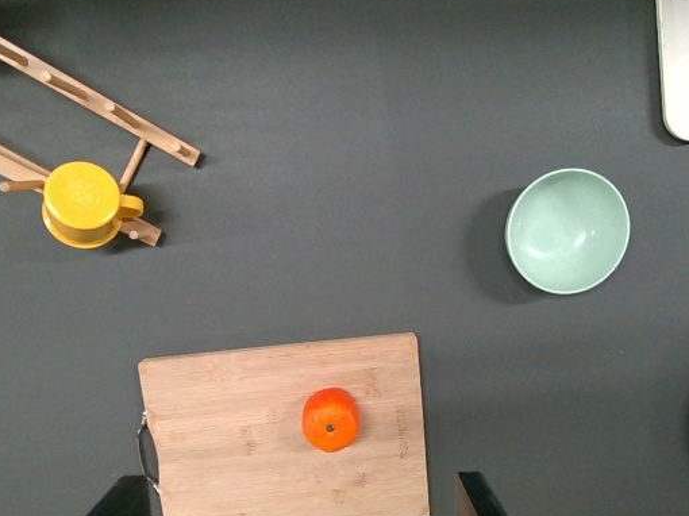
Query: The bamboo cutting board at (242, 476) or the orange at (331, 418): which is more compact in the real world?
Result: orange
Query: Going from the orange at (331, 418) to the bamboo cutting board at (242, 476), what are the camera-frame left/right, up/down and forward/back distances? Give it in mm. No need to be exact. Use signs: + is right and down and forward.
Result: (-110, +86, +71)
